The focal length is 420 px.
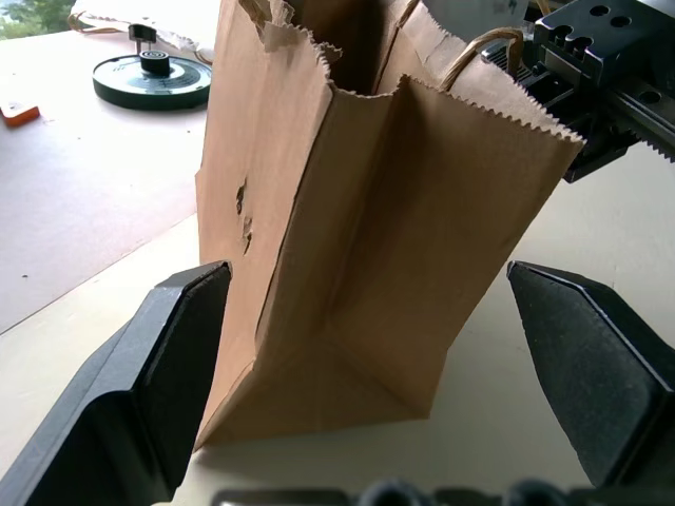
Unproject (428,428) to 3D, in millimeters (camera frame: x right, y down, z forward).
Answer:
(38, 74, 177)

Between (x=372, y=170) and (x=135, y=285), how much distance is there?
0.165m

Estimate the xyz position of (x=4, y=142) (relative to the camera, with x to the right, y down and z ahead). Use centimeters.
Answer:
(-24.3, -8.2, 29.8)

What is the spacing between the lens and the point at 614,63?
0.137 meters

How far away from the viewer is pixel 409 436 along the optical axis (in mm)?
173

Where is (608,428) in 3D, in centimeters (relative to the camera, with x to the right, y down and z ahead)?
(4.5, 2.9, 6.8)

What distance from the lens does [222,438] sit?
0.157 m

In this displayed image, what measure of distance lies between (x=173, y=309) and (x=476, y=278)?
77 mm

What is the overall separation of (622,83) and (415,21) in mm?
79

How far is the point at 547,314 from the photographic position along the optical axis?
0.087 metres

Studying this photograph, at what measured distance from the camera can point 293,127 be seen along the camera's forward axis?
9.7 cm

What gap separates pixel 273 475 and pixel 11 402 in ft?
0.358

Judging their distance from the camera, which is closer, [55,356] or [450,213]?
[450,213]

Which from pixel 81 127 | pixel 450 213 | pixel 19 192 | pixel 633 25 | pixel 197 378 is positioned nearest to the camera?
pixel 197 378

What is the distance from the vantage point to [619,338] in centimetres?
6.7

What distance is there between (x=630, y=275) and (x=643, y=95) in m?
0.178

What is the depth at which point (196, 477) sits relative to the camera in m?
0.152

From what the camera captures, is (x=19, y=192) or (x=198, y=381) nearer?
(x=198, y=381)

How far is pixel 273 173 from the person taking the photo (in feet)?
0.363

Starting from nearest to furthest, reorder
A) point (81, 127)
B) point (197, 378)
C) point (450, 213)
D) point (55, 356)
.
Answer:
1. point (197, 378)
2. point (450, 213)
3. point (55, 356)
4. point (81, 127)

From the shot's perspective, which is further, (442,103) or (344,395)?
(344,395)

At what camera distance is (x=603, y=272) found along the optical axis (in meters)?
0.273
